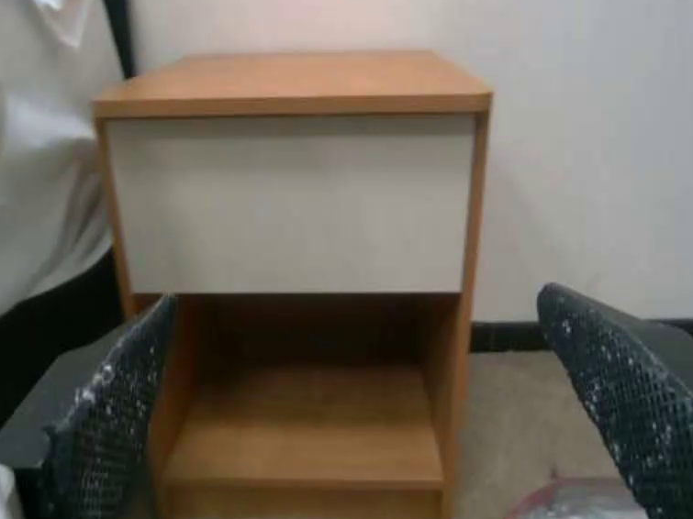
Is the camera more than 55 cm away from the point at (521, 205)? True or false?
true
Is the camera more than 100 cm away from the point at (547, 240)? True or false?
false
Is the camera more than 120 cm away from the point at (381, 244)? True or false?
false
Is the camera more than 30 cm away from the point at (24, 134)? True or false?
true
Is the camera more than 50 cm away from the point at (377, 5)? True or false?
true
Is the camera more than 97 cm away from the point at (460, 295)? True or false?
false
